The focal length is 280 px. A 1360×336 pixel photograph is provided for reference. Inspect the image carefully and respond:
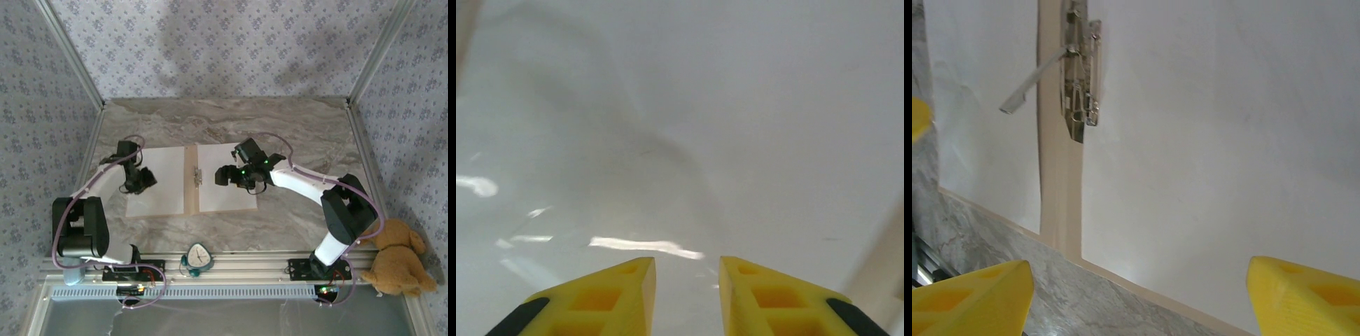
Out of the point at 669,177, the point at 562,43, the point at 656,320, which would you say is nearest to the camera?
the point at 562,43

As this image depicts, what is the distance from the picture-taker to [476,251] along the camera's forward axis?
113 millimetres

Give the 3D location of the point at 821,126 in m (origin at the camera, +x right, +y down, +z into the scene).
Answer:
(0.068, -0.021, 0.134)

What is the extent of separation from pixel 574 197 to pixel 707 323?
10.3cm

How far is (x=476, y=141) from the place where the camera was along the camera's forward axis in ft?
0.333

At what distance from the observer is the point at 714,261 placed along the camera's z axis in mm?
143

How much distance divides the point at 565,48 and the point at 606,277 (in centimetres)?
8.1

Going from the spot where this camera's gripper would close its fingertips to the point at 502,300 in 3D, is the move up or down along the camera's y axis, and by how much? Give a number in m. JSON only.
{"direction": "down", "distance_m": 0.024}

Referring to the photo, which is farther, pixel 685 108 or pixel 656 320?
pixel 656 320

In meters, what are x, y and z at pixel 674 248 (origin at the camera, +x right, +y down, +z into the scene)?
(-0.005, 0.039, 0.135)

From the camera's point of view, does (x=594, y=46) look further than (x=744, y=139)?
No

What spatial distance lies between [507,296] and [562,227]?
42 mm

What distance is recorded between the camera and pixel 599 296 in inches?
2.81

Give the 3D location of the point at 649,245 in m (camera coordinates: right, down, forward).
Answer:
(-0.016, 0.037, 0.131)

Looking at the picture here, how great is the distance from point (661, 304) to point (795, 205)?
0.285ft

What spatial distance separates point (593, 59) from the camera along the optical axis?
102mm

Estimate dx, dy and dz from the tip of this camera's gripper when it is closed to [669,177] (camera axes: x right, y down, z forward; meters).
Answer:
(-0.007, -0.031, 0.030)

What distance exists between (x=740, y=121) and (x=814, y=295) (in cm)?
7.8

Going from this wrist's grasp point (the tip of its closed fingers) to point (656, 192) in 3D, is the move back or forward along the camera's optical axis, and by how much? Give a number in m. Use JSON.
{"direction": "forward", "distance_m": 0.031}

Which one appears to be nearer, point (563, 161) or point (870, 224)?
point (563, 161)

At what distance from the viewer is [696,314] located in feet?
0.492

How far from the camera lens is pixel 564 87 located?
0.338ft

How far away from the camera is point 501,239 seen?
0.114 m

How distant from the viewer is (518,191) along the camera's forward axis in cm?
11.0

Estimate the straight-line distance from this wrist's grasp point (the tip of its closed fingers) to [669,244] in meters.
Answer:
0.041

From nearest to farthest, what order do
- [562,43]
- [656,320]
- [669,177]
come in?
[562,43] → [669,177] → [656,320]

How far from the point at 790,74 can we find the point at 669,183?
0.238ft
